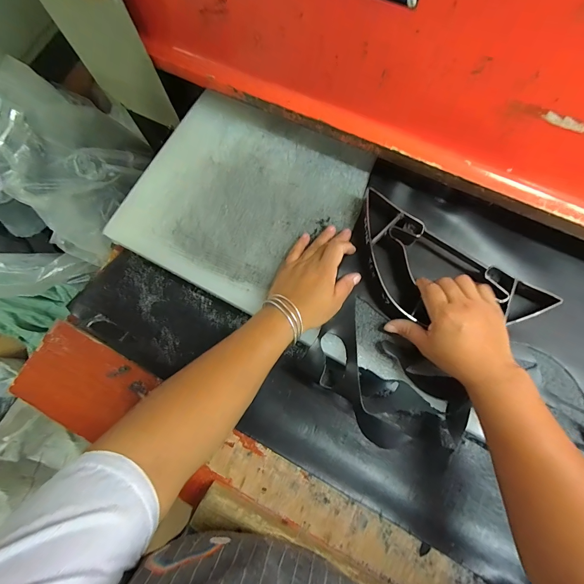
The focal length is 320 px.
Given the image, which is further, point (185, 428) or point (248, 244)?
point (248, 244)

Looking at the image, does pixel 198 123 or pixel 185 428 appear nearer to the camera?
pixel 185 428

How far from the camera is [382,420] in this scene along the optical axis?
421mm

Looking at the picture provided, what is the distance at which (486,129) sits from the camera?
347 mm

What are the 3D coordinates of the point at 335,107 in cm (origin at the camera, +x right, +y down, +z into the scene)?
(5.6, -23.6, 40.5)

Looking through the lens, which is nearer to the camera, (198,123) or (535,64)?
(535,64)

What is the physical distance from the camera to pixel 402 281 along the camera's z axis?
0.431 meters

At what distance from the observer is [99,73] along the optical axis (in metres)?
0.584

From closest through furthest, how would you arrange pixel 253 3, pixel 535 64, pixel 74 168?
pixel 535 64, pixel 253 3, pixel 74 168

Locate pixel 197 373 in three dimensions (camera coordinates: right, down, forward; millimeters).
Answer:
(-102, 88, 342)

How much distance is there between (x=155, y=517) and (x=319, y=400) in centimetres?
22.9

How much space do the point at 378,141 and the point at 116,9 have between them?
0.387 meters

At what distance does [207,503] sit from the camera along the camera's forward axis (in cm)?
35.1

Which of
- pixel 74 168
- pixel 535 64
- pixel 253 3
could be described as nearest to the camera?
pixel 535 64

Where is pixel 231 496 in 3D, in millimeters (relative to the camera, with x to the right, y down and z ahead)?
(-70, 237, 366)

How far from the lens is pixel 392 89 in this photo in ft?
1.167

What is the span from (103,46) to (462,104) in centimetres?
55.7

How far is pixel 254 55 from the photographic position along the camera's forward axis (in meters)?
0.400

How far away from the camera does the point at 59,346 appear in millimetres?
431

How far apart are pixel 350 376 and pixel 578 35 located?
0.370 metres

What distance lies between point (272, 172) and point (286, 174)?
2.2cm

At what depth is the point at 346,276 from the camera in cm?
41.9

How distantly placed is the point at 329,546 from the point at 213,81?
628 mm
